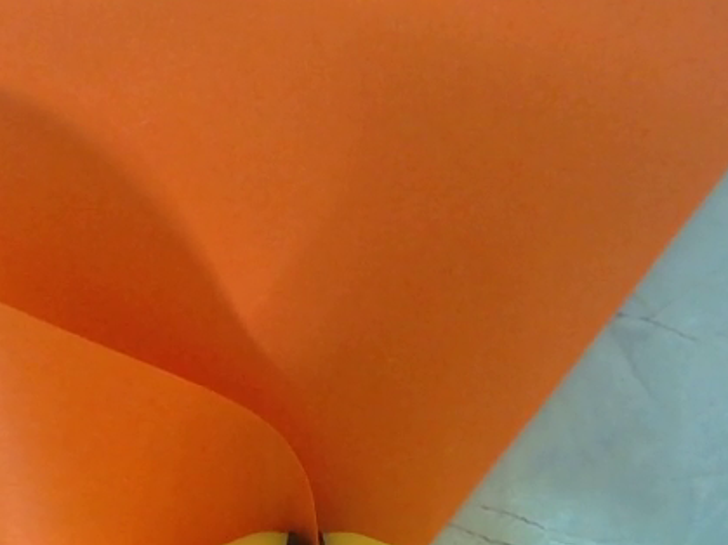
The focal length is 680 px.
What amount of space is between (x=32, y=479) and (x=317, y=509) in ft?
0.136

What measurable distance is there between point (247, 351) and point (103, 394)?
0.069 ft

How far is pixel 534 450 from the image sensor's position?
0.090m

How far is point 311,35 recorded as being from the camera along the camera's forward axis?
80 mm

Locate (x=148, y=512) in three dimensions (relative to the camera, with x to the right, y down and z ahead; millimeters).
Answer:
(-30, 34, 92)

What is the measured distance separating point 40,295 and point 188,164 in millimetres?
28

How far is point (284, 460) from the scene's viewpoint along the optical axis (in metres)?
0.088

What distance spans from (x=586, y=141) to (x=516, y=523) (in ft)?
0.163

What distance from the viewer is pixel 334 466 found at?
0.090 metres

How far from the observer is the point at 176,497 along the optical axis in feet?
0.297

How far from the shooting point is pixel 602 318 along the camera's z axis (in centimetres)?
8.5

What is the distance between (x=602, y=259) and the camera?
0.272ft

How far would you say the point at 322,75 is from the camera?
80 millimetres

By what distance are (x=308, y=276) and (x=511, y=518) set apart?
42 millimetres

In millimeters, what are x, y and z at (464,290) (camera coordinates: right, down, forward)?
(12, 2, 84)

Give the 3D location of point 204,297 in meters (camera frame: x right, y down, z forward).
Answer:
(-0.021, 0.003, 0.086)

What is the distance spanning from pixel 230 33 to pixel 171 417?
0.049 m

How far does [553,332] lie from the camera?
85mm
